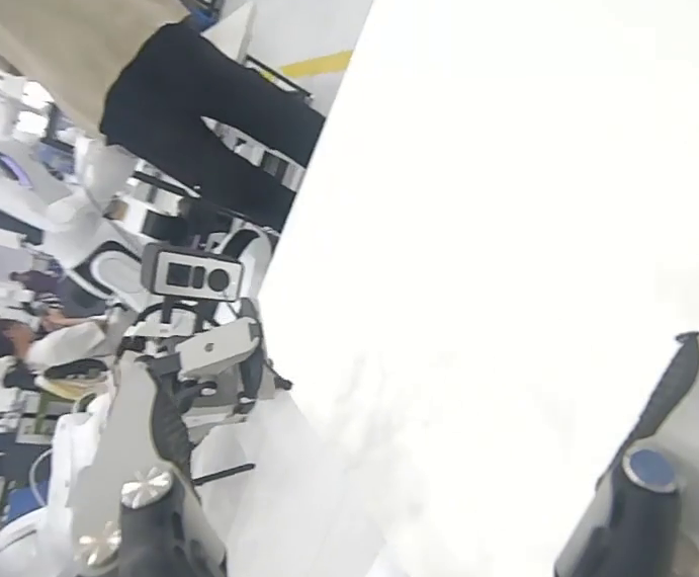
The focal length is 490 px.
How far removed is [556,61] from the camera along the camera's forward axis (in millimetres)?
346

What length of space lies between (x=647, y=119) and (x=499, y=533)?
0.895 feet

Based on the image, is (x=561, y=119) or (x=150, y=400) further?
(x=561, y=119)

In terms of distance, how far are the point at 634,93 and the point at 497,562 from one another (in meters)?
0.308

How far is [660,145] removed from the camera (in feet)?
0.849

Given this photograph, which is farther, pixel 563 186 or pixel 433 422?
pixel 433 422

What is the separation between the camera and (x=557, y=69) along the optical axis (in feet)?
1.123

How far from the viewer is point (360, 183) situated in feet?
1.814

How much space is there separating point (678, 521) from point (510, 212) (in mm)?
307

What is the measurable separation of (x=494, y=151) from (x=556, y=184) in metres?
0.078

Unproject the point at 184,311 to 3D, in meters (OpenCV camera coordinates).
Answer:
(-0.115, 0.019, 0.354)

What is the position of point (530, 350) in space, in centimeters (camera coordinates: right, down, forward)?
(12.5, 4.2, 29.2)

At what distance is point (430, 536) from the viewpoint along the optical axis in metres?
0.314

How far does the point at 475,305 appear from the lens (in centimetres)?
34.6

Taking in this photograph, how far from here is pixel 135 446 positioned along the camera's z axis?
97 millimetres

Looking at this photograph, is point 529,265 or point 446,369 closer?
point 529,265

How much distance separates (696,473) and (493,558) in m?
0.248

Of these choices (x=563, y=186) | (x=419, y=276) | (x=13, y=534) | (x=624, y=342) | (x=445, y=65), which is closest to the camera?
(x=624, y=342)

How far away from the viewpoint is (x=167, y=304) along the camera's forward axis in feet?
1.133

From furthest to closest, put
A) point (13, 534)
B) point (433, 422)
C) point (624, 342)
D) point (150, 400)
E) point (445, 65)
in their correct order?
point (13, 534) > point (445, 65) > point (433, 422) > point (624, 342) > point (150, 400)

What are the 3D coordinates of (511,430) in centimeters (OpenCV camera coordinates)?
(11.1, 9.5, 28.5)

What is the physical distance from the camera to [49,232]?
170.7 cm

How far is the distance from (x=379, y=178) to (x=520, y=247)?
22.9 centimetres
